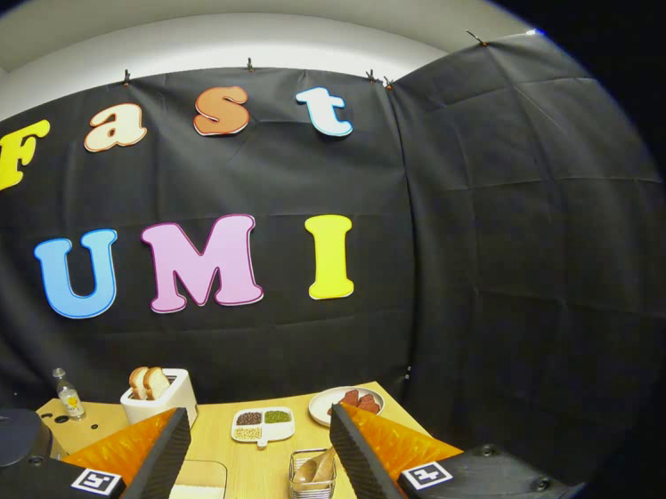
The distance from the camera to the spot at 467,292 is 96.4 centimeters.
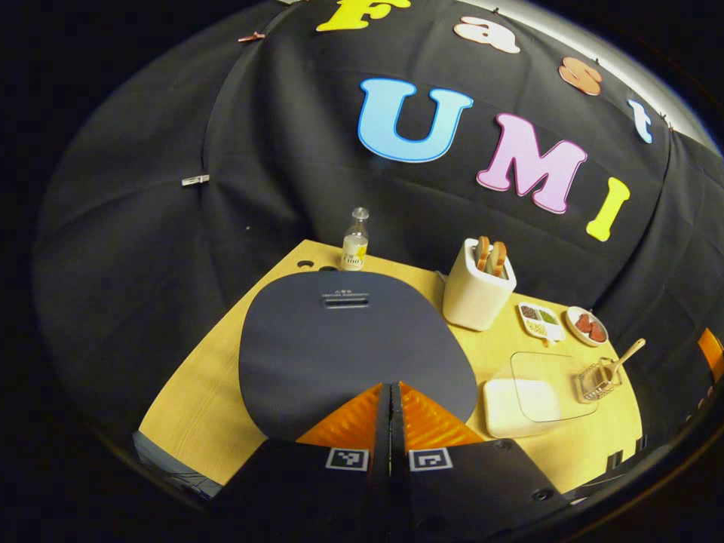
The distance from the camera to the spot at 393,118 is 54.5 centimeters.
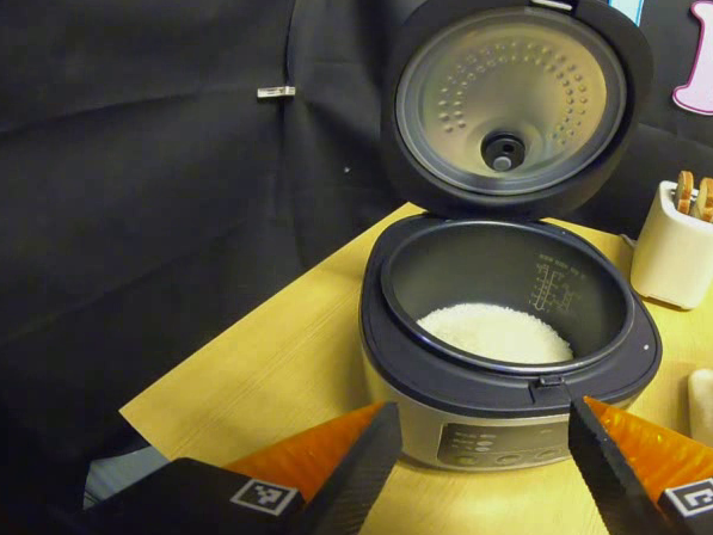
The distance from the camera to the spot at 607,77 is 22.6 centimeters.
